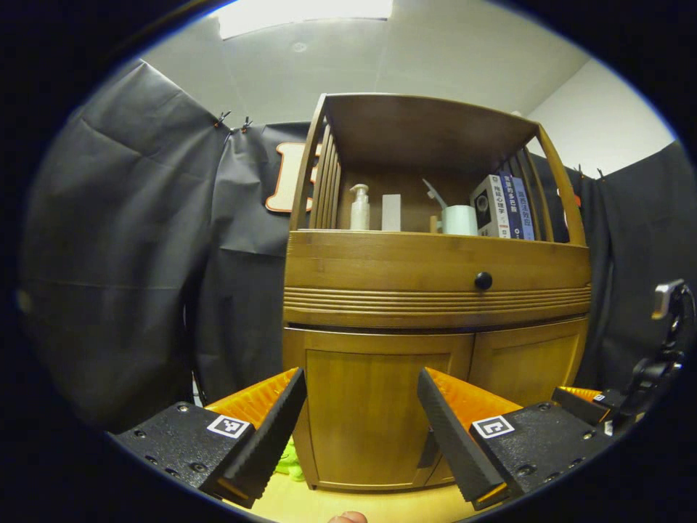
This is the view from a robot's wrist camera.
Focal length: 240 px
> What distance is the shoe cabinet seen at <408, 282> from the camera at?
Depth: 29.5 centimeters.
> At what distance from the camera does pixel <422, 350> appear?
28.5 centimeters.
> Looking at this photo, what's the depth of pixel <371, 295>?
Its depth is about 30.0 centimeters.
> Is pixel <397, 268> more than 60 centimeters from where the picture was taken?
no
> Please verify whether the lens is less than 50 centimeters from pixel <384, 298>.
yes
